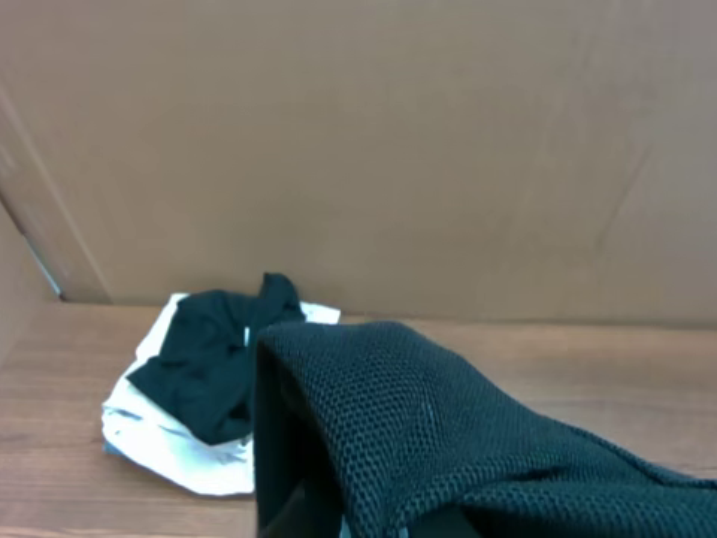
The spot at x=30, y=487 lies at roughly 64.4 centimetres from the camera.
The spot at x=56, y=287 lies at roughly 89.1 centimetres from the camera.
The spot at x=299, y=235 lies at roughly 73.7 centimetres from the camera.
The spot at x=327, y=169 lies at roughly 64.6 centimetres from the camera.
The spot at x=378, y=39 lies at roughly 51.5 centimetres from the camera.
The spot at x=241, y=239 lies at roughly 75.3 centimetres from the camera.
